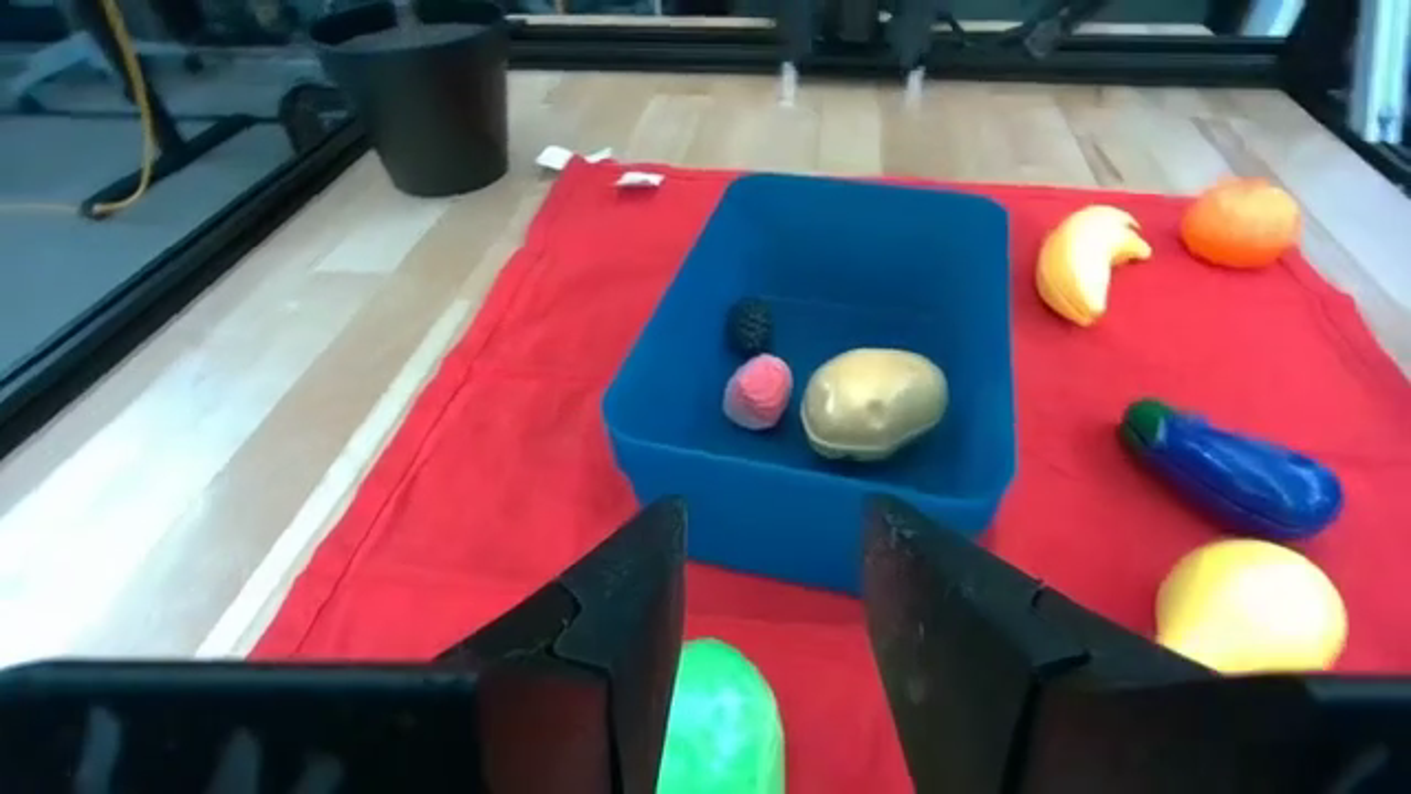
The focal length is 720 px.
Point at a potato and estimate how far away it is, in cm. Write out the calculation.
Position in the image: (874, 406)
Endpoints: (803, 403), (946, 403)
Apparent size = 946 - 803 = 143 px
True size ~ 5.5 cm
Distance from the camera = focal length * true size / apparent size = 720 * 5.5 / 143 = 27.7 cm
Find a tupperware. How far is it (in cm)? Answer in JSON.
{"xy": [739, 506], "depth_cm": 22.2}
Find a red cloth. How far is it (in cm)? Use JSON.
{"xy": [508, 442], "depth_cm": 30.3}
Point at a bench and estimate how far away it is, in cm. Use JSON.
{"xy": [221, 331], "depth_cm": 36.9}
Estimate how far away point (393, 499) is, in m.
0.280
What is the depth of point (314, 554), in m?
0.261
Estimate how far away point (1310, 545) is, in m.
0.252
